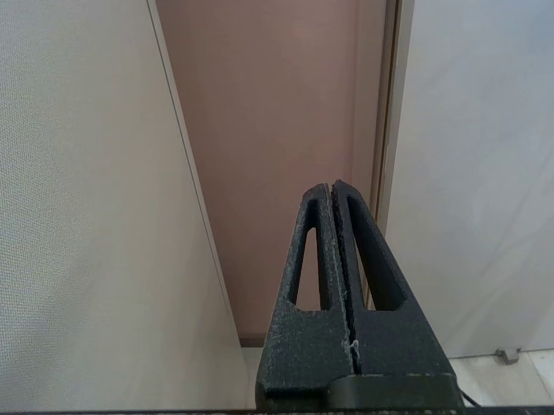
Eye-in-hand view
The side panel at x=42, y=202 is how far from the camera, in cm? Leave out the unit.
23.8
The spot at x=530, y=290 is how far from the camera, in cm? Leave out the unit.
69.1
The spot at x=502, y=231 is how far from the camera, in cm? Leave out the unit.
60.1
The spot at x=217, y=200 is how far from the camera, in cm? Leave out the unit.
69.8
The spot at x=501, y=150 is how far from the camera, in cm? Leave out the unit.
51.6
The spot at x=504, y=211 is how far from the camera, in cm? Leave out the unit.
57.7
